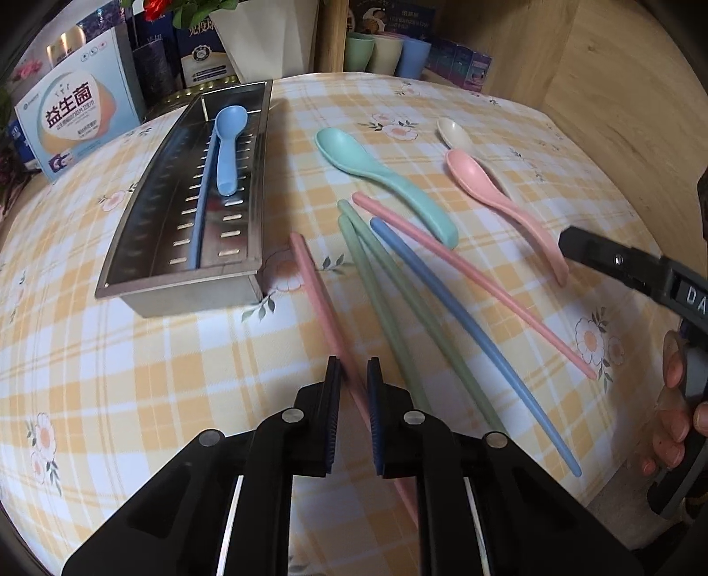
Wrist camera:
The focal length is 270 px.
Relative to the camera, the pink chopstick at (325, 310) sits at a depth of 145 mm.
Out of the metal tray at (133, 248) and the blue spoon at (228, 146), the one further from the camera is the blue spoon.
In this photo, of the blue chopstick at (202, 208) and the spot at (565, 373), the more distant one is the blue chopstick at (202, 208).
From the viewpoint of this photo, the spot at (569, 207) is 229 mm away.
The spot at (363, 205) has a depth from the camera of 185 mm.
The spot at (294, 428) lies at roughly 65 mm from the camera.
